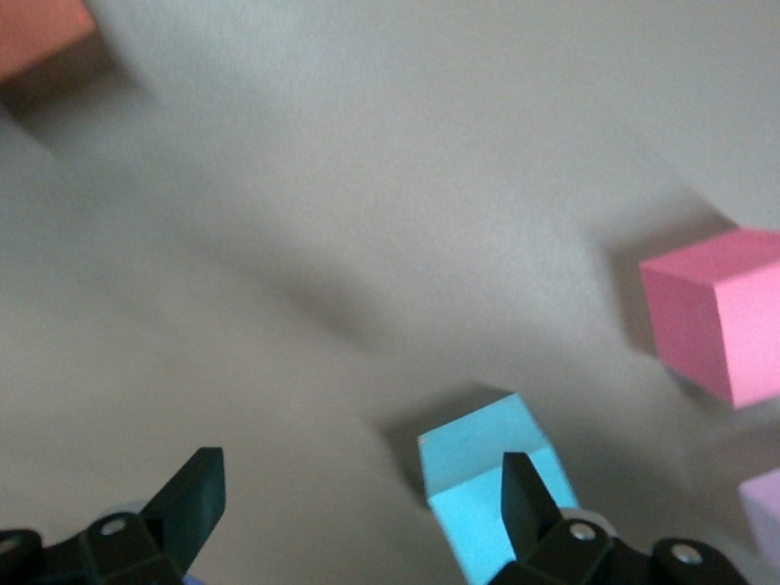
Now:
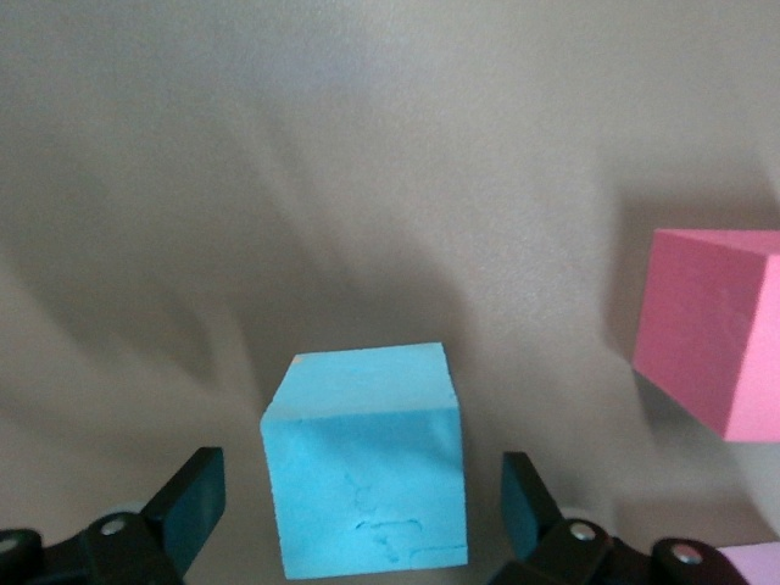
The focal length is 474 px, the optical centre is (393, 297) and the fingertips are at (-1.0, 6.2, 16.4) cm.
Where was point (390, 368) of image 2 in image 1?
[489, 430]
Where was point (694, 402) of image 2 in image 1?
[707, 386]
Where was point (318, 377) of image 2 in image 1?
[446, 450]
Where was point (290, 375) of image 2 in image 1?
[427, 455]
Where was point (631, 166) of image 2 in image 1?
[606, 227]
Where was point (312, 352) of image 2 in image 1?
[430, 430]
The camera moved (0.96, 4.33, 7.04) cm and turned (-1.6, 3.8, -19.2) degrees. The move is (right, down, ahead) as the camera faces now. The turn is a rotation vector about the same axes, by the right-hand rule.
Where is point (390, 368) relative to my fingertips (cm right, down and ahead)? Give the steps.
Same point in image 1: (489, 430)
Lens distortion: small
Without the rotation = (489, 430) rotated by (1.6, -3.8, 19.2) degrees = (411, 434)
Disparity in y = 434 − 368 = 66 px
Pixels from centre = 434 − 297 = 137 px
Depth = (focal length × move down − pixels from centre × move ahead) ÷ disparity = (474 × 4.33 − 137 × 7.04) ÷ 66 = (2052.42 − 964.48) ÷ 66 = 1087.94 ÷ 66 = 16.5 cm
Right of the camera = (x − centre x) × depth ÷ focal length = (390 − 393) × 16.5 ÷ 474 = -0.1 cm
Down from the camera = (y − centre y) × depth ÷ focal length = (368 − 297) × 16.5 ÷ 474 = 2.5 cm
Offset = (right, down, depth) − fingertips = (-0.1, 2.5, 16.5) − (-1.0, 6.2, 16.4) = (0.9, -3.7, 0.1) cm
Between the fingers? no
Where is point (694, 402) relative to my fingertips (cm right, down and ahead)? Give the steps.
Same point in image 1: (707, 386)
Lens distortion: small
Without the rotation = (707, 386) rotated by (1.6, -3.8, 19.2) degrees = (620, 458)
Disparity in x = 620 − 694 = -74 px
Pixels from centre = 620 − 393 = 227 px
Depth = (focal length × move right − pixels from centre × move ahead) ÷ disparity = (474 × 0.96 − 227 × 7.04) ÷ (-74) = (455.04 − 1598.08) ÷ (-74) = -1143.04 ÷ (-74) = 15.4 cm
Right of the camera = (x − centre x) × depth ÷ focal length = (694 − 393) × 15.4 ÷ 474 = 9.8 cm
Down from the camera = (y − centre y) × depth ÷ focal length = (402 − 297) × 15.4 ÷ 474 = 3.4 cm
Offset = (right, down, depth) − fingertips = (9.8, 3.4, 15.4) − (-1.0, 6.2, 16.4) = (10.8, -2.8, -1.0) cm
Between the fingers? no
